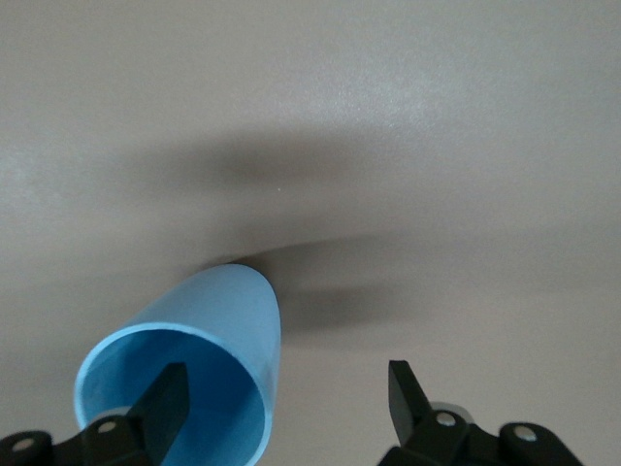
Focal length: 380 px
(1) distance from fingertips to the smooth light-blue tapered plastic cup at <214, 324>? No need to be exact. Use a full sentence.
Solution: The distance from the fingertips to the smooth light-blue tapered plastic cup at <214, 324> is 4 cm.
